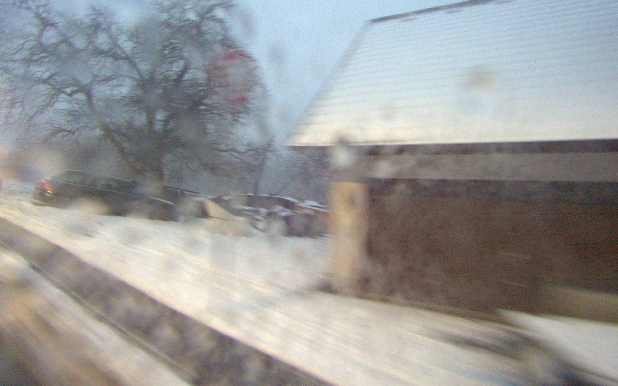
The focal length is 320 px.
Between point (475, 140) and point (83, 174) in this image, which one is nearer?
point (475, 140)

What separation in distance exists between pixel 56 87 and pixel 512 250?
16361mm

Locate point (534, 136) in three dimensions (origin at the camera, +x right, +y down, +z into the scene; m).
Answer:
(2.96, -0.83, 4.19)

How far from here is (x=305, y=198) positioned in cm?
2126

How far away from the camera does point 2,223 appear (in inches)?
280

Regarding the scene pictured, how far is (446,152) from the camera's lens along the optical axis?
5310 millimetres

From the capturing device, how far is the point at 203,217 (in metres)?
19.3

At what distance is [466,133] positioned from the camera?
15.1ft

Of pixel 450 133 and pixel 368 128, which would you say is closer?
pixel 450 133

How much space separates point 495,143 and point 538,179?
1.11m

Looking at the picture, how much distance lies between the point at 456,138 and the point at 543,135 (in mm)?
1031

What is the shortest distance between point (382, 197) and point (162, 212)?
378 inches

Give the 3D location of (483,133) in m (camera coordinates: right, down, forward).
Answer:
(2.45, -0.92, 4.49)

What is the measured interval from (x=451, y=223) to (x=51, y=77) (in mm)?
14050

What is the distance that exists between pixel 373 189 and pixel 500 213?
2.13 metres

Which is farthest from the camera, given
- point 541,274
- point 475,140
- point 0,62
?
point 0,62

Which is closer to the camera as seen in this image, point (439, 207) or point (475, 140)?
point (475, 140)

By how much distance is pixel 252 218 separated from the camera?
12717 mm

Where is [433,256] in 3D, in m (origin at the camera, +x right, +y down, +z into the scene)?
(2.16, 0.93, 5.56)

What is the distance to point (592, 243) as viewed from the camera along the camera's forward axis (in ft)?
15.3

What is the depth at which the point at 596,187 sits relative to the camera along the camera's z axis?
184 inches

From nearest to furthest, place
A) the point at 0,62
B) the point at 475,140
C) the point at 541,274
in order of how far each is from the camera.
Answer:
1. the point at 475,140
2. the point at 541,274
3. the point at 0,62

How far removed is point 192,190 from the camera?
1910 cm
